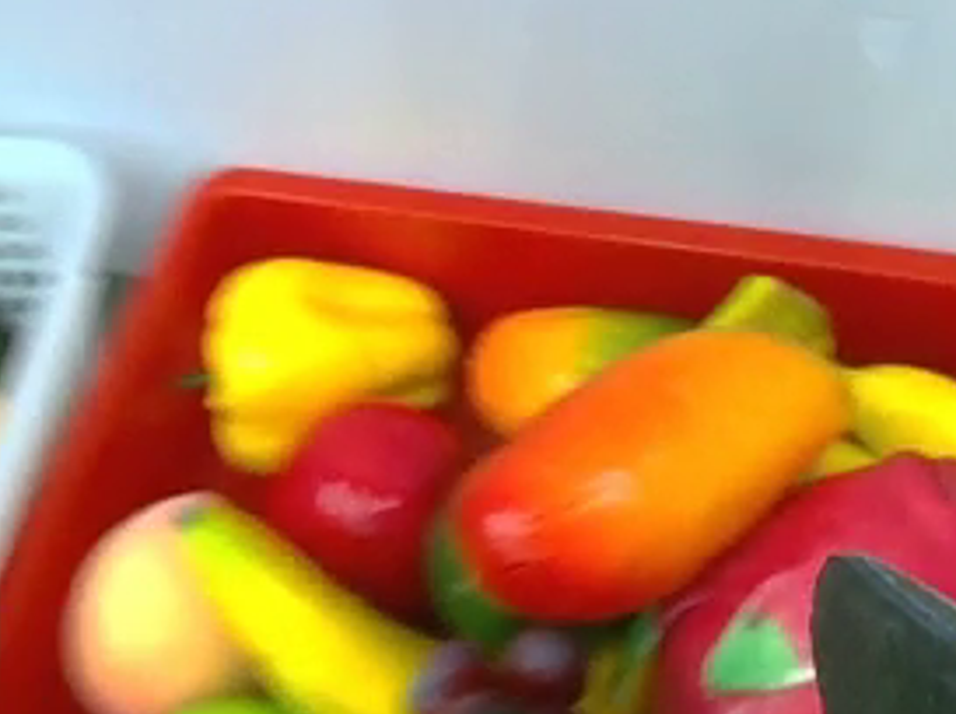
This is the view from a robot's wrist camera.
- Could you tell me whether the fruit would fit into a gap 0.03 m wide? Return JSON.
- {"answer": false}
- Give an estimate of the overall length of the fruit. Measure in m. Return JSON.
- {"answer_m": 0.110}
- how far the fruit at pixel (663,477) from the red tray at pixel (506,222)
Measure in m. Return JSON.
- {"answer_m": 0.172}
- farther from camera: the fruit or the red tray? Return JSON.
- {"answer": "red tray"}
